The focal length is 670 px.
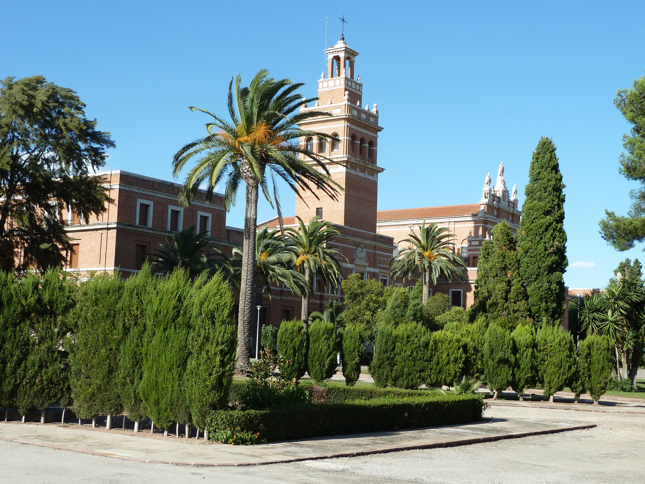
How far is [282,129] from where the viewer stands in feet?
85.3

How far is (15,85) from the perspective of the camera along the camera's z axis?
115ft

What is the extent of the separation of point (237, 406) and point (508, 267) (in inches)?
968

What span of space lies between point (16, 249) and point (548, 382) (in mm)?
35084

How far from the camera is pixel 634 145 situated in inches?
1169

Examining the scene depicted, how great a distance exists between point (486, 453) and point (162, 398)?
625cm

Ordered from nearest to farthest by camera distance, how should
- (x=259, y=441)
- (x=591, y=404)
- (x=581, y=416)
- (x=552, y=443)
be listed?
(x=259, y=441) → (x=552, y=443) → (x=581, y=416) → (x=591, y=404)

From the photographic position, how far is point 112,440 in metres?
11.9

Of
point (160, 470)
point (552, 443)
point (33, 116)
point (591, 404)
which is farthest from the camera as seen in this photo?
point (33, 116)

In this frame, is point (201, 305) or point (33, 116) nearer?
point (201, 305)

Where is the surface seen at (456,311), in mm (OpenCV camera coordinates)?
(9882, 5111, 49469)

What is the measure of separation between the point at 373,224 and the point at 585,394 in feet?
114

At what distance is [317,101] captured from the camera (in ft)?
210

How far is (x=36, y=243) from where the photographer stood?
36.7 m

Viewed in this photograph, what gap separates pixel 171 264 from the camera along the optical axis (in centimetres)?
3784

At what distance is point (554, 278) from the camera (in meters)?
33.9

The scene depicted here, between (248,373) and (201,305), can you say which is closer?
(201,305)

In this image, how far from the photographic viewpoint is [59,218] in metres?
43.8

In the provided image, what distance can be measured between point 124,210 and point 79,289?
3049cm

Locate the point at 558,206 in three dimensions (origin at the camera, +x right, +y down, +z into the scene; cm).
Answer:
(1216, -184, 3450)

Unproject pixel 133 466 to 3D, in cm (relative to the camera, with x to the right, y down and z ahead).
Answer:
(-273, 324, 967)

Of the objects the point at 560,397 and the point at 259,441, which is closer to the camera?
the point at 259,441

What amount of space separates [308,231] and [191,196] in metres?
19.3
